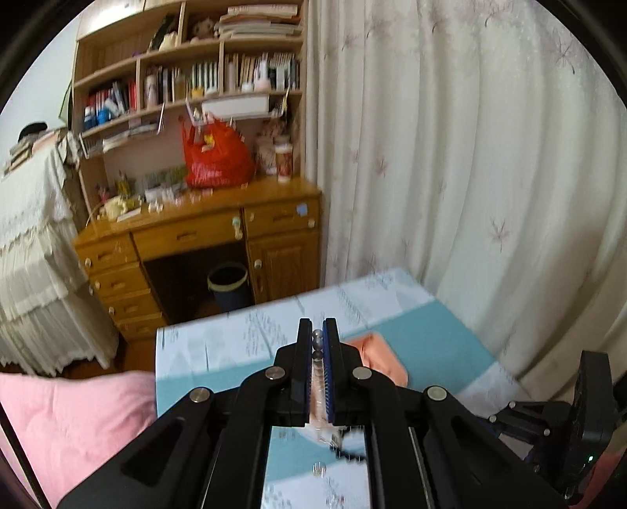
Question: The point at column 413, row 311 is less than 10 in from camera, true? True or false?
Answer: False

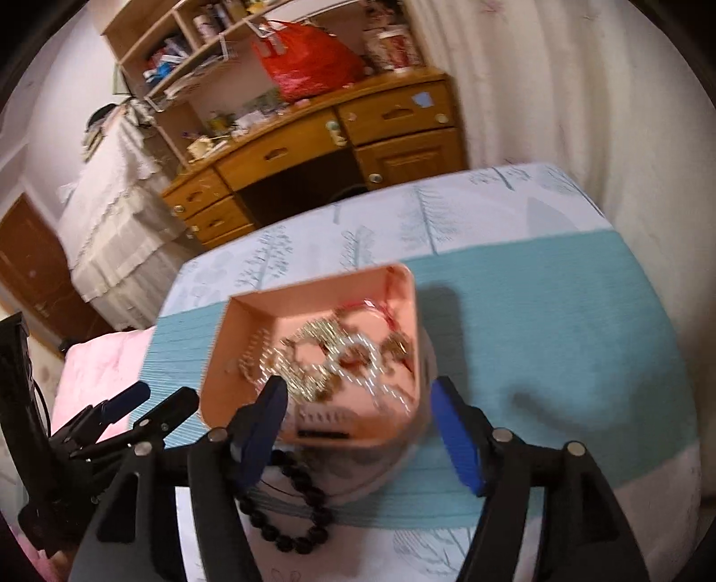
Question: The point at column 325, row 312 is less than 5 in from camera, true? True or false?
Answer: False

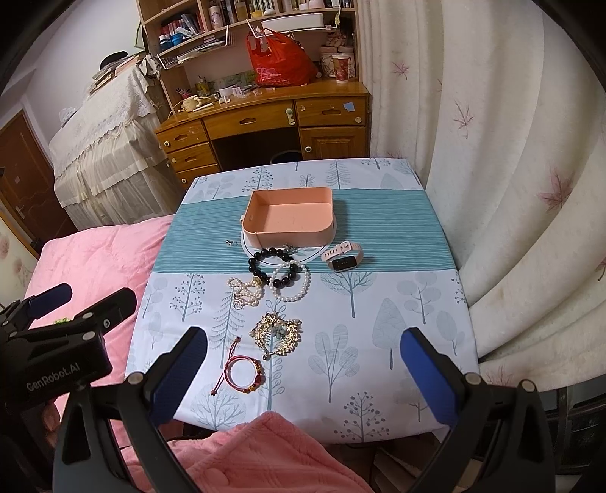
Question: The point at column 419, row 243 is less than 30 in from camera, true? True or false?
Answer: True

